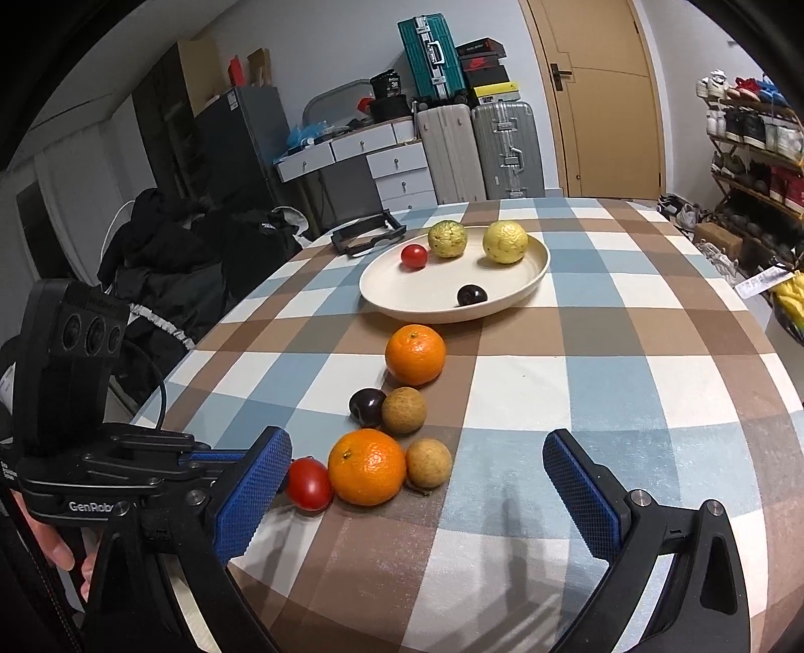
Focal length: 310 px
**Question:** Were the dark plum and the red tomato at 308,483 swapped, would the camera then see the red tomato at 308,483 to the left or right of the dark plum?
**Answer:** right

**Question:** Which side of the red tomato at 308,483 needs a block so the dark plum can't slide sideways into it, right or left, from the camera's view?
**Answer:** right

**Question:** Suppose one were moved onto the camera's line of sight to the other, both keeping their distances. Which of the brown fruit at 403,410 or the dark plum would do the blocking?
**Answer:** the brown fruit

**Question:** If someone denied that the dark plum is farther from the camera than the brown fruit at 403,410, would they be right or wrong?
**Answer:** wrong

